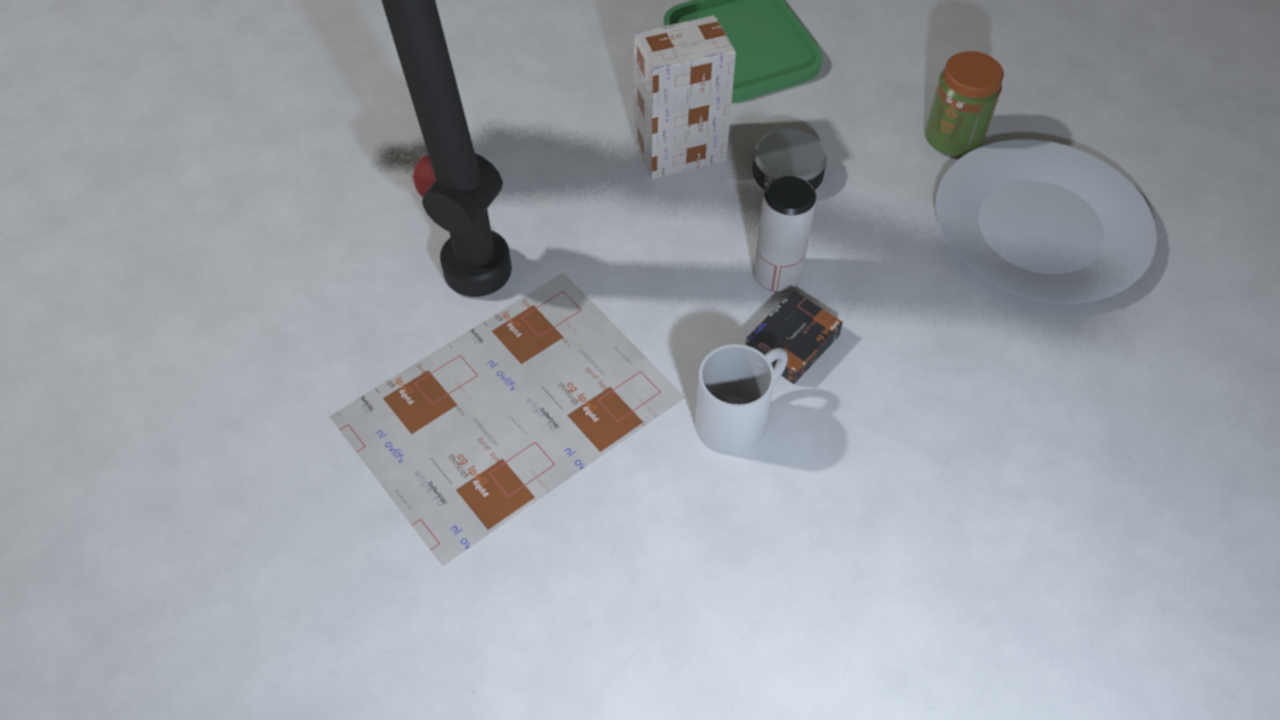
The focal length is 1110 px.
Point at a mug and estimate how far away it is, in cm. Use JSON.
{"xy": [736, 386], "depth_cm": 112.8}
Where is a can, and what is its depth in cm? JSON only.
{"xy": [789, 157], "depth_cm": 128.8}
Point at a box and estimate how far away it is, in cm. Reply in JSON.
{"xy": [682, 95], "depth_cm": 122.2}
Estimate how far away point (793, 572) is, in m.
1.038
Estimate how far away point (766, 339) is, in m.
1.154
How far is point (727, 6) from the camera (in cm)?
148.8
